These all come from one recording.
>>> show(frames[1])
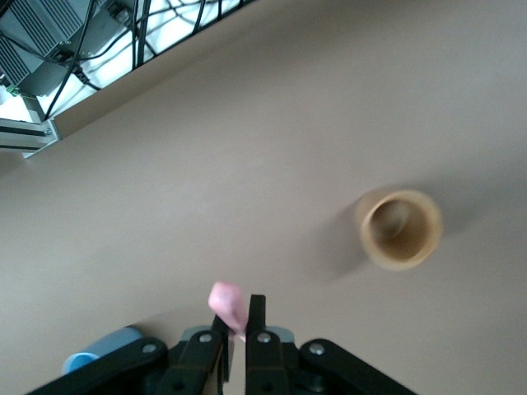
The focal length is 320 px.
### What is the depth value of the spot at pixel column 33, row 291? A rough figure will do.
From the viewpoint of this photo, the spot at pixel column 33, row 291 is 24in away.

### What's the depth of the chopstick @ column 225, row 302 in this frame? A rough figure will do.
The distance between the camera and the chopstick @ column 225, row 302 comes out to 4in.

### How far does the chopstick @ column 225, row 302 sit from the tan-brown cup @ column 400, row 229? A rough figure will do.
The distance separating the tan-brown cup @ column 400, row 229 and the chopstick @ column 225, row 302 is roughly 16in.

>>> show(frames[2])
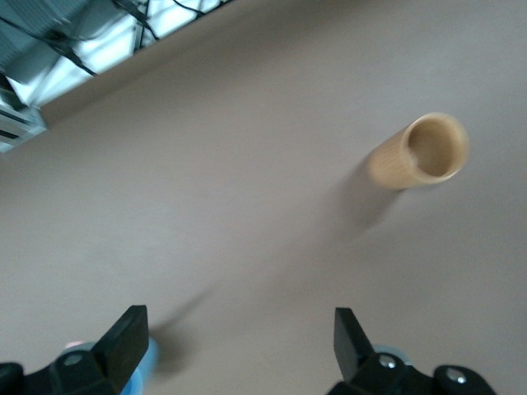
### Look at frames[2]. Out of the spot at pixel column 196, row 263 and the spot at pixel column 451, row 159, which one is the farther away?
Between the spot at pixel column 196, row 263 and the spot at pixel column 451, row 159, the greater distance from the camera belongs to the spot at pixel column 196, row 263.

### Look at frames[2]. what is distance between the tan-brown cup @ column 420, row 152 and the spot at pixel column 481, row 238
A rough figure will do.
The tan-brown cup @ column 420, row 152 and the spot at pixel column 481, row 238 sit about 7in from each other.

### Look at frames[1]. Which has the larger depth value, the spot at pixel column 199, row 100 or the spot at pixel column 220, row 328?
In terms of distance to the camera, between the spot at pixel column 199, row 100 and the spot at pixel column 220, row 328 the larger belongs to the spot at pixel column 199, row 100.

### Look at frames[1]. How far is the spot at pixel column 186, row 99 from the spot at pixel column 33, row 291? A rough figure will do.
In the real scene, the spot at pixel column 186, row 99 and the spot at pixel column 33, row 291 are separated by 19in, point to point.

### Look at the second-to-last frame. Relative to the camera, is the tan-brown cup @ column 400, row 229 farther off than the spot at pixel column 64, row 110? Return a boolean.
False

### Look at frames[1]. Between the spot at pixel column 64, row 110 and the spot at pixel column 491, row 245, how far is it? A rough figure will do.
Between the spot at pixel column 491, row 245 and the spot at pixel column 64, row 110, the distance is 28in.

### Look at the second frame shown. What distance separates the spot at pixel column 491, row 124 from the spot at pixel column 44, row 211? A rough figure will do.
A string stretched from the spot at pixel column 491, row 124 to the spot at pixel column 44, row 211 would measure 29in.

